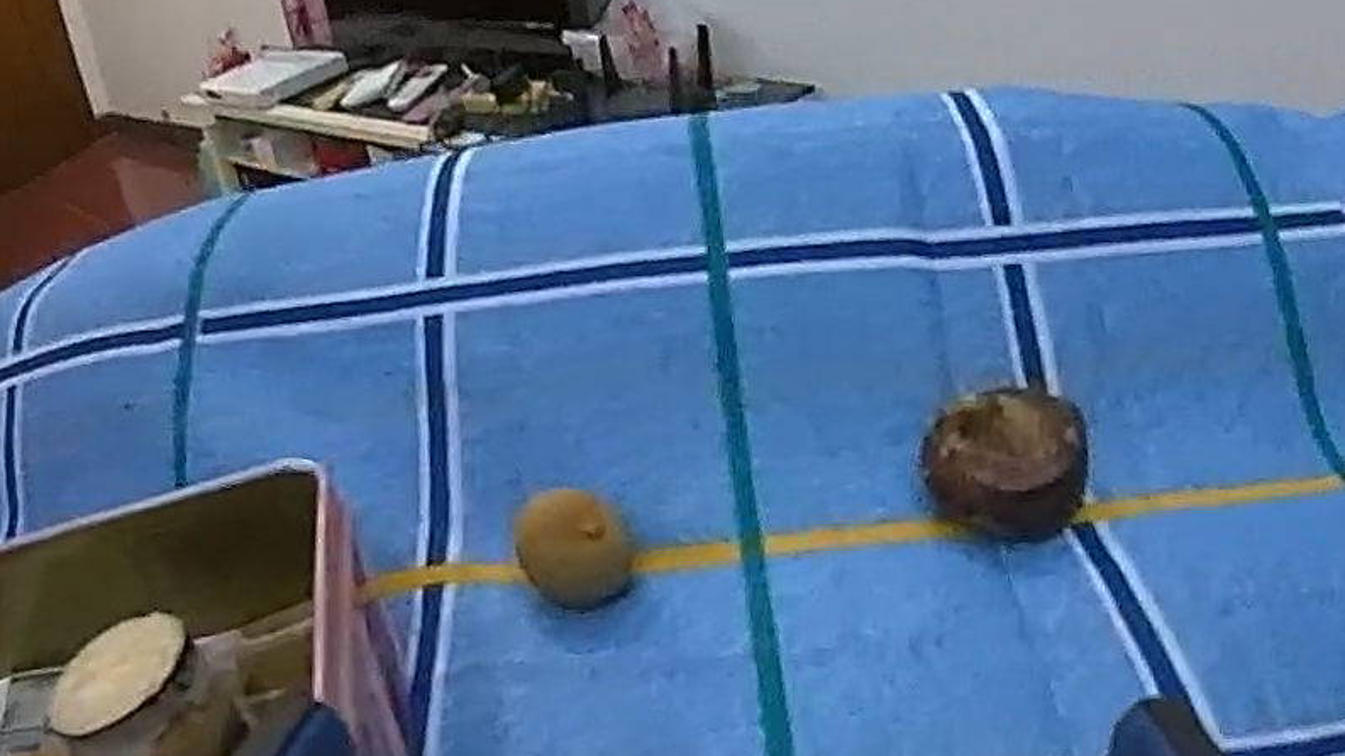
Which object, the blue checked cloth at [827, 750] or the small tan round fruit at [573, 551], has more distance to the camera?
The small tan round fruit
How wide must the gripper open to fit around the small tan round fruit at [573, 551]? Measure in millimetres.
~25 mm
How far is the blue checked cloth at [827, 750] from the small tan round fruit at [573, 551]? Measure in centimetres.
~7.3 cm
